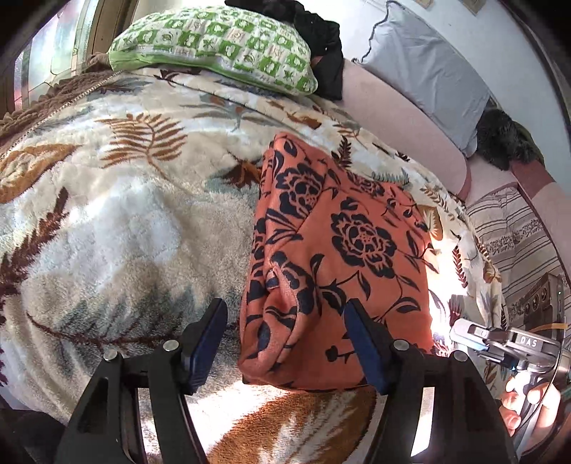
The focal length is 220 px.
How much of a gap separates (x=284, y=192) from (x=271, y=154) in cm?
6.4

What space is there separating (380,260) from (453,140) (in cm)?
85.0

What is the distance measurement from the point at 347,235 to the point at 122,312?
18.0 centimetres

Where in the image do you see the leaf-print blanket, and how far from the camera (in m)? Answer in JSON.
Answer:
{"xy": [125, 214], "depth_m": 0.133}

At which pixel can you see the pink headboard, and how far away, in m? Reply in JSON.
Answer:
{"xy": [393, 107], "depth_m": 0.515}

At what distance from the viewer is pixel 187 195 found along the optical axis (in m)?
0.175

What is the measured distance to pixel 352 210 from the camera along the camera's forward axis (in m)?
0.202

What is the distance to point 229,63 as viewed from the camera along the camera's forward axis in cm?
32.7

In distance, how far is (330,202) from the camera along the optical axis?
192 millimetres

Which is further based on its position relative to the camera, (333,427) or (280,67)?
(280,67)

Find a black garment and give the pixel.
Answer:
(314, 36)

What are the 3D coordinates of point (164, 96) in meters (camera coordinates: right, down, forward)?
(-0.212, -0.263, 0.277)

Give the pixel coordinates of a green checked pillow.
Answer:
(214, 46)

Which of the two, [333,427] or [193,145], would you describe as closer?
[333,427]

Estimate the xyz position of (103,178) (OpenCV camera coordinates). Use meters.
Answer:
(-0.164, -0.061, 0.141)

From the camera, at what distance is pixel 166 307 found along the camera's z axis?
123 mm

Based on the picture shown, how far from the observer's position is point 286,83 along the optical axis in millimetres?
382

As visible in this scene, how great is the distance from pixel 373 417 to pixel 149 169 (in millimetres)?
300

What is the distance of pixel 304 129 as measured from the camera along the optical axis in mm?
364

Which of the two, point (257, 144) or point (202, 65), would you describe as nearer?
point (257, 144)

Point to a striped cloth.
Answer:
[510,243]

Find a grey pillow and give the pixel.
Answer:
(428, 71)

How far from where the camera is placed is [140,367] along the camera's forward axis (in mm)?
61
